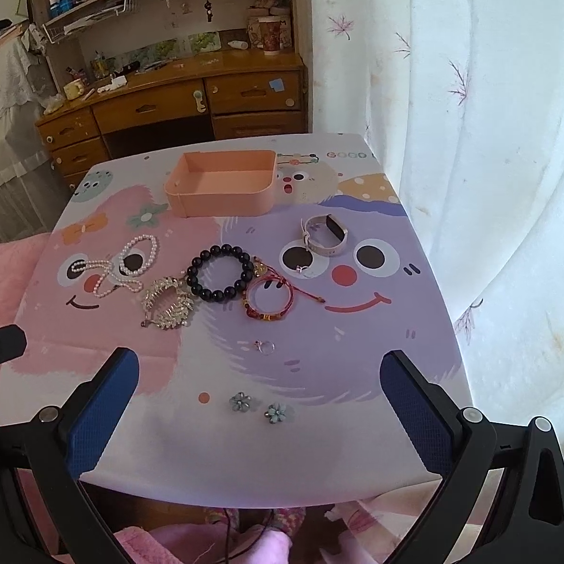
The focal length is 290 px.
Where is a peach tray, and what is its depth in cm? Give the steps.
Location: (222, 183)
Edge pixels: (165, 184), (275, 183)
Span in the image = sqrt((275 - 165)**2 + (184 - 183)**2) = 110 px
Real span ~ 19.3 cm
Distance from the camera = focal length * real span / span in the image = 290 * 19.3 / 110 = 50.9 cm
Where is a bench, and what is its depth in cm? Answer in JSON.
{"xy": [199, 459], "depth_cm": 25.6}
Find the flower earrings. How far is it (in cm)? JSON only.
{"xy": [275, 414], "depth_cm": 28.2}
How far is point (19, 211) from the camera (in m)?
1.23
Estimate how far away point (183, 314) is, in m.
0.36
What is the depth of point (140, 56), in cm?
118.1
